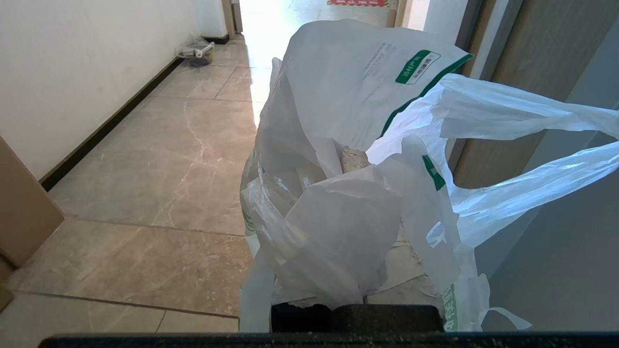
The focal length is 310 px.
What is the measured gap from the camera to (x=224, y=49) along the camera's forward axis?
2141mm

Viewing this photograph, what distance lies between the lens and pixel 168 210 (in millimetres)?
1057

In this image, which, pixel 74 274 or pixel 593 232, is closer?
pixel 593 232

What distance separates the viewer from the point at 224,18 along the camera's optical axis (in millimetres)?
2159

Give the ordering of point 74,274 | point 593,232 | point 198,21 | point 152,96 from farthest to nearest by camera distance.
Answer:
point 198,21, point 152,96, point 74,274, point 593,232

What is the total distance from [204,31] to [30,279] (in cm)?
183.9

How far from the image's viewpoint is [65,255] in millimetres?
920

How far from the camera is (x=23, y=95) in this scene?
102.2 centimetres

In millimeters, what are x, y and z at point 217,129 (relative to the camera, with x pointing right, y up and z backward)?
(-418, 207, -1421)

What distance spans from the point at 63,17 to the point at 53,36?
0.089 meters

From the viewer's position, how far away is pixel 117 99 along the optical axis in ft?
4.755

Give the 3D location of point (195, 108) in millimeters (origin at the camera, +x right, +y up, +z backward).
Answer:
(-573, 334, -1560)

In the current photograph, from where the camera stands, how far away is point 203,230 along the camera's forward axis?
99.5cm

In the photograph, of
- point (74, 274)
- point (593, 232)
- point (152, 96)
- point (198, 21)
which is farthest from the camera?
point (198, 21)

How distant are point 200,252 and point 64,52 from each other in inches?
36.66

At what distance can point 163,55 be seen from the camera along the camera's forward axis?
1784 millimetres

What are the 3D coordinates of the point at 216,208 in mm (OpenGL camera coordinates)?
(-317, -114, -1066)

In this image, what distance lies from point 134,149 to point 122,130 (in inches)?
7.04

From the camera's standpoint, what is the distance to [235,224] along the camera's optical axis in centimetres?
101.3

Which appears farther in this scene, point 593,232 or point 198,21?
point 198,21

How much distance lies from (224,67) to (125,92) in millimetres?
616

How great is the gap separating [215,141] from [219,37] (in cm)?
120.2

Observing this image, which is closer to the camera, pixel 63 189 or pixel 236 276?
pixel 236 276
